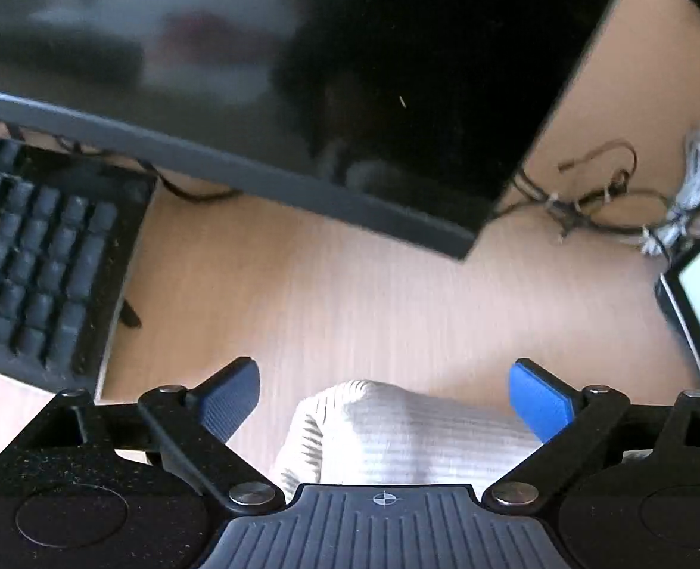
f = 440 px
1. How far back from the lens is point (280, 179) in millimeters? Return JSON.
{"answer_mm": 198}
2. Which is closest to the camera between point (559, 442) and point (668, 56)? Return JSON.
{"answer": "point (559, 442)"}
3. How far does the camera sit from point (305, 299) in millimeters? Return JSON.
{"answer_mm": 294}
